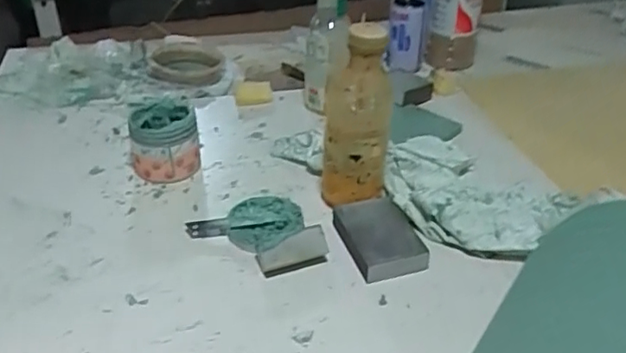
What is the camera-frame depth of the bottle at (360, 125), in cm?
64.6
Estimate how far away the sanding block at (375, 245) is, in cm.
62.9
